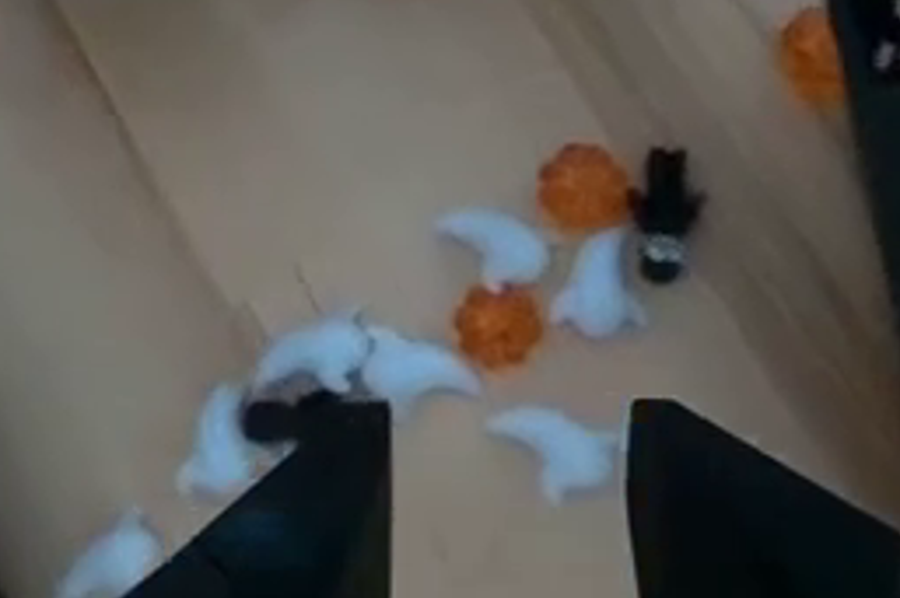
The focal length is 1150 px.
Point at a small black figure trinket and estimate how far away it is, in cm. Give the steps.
Pixel: (663, 208)
Opposite edges: (667, 148), (667, 281)
Size in pixels = 281 − 148 = 133 px
Actual size ≈ 3.5 cm
Distance from the camera = focal length × actual size / size in pixels = 1150 × 3.5 / 133 = 30.3 cm
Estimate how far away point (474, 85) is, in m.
0.318
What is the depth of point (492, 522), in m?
0.293
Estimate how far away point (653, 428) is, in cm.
10.0
